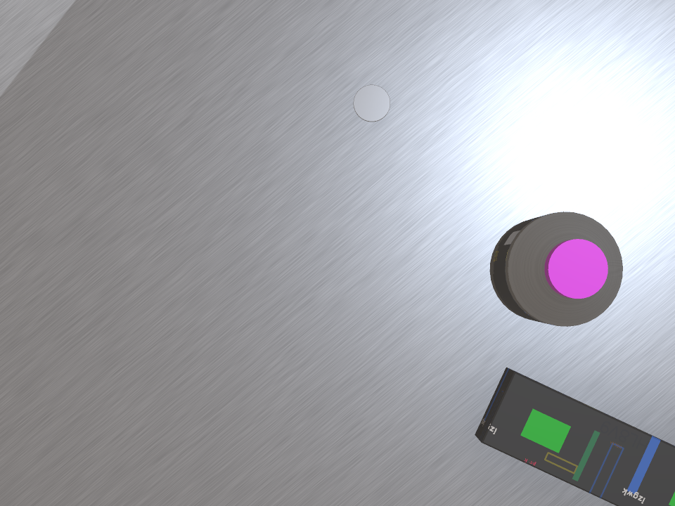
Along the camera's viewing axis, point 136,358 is 33 in out.
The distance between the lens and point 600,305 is 29 in.
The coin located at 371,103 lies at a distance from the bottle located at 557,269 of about 7 in.
